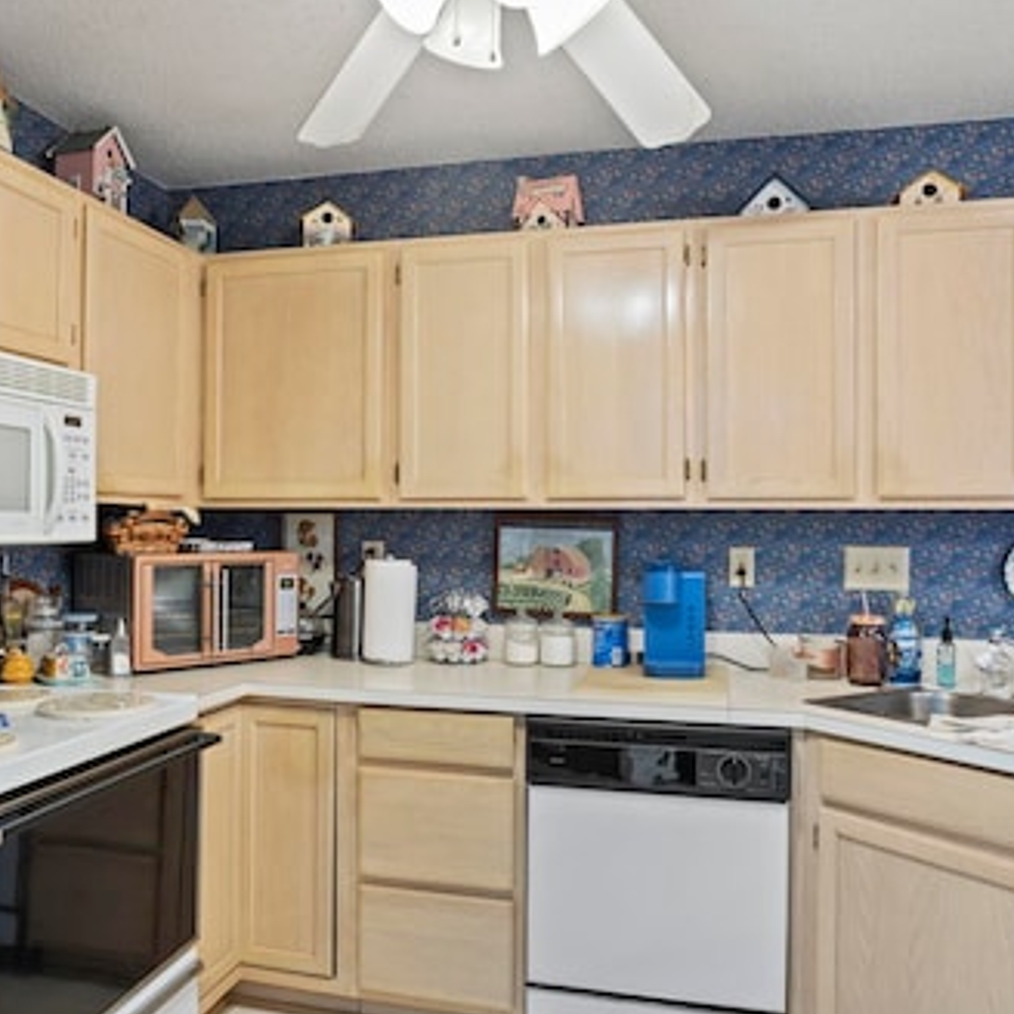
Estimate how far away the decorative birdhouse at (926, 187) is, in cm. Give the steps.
Edges: (896, 194), (966, 190)
Real size ≈ 17.8 cm
Size in pixels = √((966 - 896)² + (194 - 190)²) = 70 px
Focal length ≈ 990 px
Depth = focal length × real size / size in pixels = 990 × 17.8 / 70 = 251.7 cm
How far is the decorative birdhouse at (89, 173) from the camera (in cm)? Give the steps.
Edges: (116, 127), (116, 209)
Real size ≈ 22.3 cm
Size in pixels = 209 - 127 = 82 px
Depth = focal length × real size / size in pixels = 990 × 22.3 / 82 = 269.2 cm
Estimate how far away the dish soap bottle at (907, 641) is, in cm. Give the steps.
Edges: (904, 595), (906, 686)
Real size ≈ 23.6 cm
Size in pixels = √((906 - 904)² + (686 - 595)²) = 91 px
Depth = focal length × real size / size in pixels = 990 × 23.6 / 91 = 256.7 cm
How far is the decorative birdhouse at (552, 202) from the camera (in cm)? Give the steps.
Edges: (512, 202), (583, 202)
Real size ≈ 20.4 cm
Size in pixels = 583 - 512 = 71 px
Depth = focal length × real size / size in pixels = 990 × 20.4 / 71 = 284.5 cm
